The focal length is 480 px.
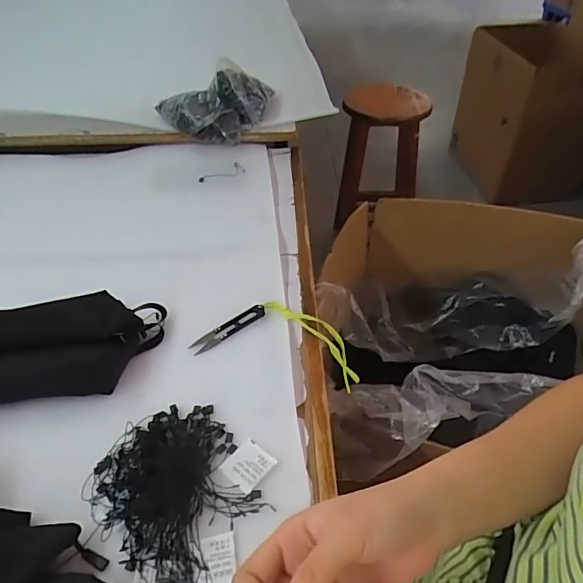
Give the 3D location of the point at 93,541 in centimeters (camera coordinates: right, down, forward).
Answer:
(-16.8, 21.2, 40.7)

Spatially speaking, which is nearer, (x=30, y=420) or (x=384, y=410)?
(x=30, y=420)

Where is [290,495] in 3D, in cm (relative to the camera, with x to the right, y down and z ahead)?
(-0.1, 18.7, 43.9)

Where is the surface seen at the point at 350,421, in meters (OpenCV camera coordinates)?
(0.083, 0.185, 0.682)

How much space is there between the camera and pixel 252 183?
2.760 feet

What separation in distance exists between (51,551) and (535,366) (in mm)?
1103

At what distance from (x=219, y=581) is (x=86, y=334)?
0.948 ft

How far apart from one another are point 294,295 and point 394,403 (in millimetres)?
212

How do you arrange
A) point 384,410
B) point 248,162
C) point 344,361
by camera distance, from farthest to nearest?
point 248,162 > point 384,410 > point 344,361

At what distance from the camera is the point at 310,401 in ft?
1.687

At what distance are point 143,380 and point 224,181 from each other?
42.4 cm

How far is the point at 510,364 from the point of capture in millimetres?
1182

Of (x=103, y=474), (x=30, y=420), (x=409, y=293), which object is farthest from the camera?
(x=409, y=293)

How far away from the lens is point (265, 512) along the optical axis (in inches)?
16.76

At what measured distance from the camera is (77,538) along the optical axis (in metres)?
0.407

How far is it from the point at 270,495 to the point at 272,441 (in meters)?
0.055

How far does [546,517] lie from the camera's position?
325 mm

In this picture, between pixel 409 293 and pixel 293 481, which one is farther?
pixel 409 293

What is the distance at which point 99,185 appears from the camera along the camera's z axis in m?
0.805

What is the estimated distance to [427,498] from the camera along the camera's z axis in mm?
287

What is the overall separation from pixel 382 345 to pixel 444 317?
192 mm

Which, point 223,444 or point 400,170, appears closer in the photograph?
point 223,444

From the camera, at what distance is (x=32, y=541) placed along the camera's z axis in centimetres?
38.8
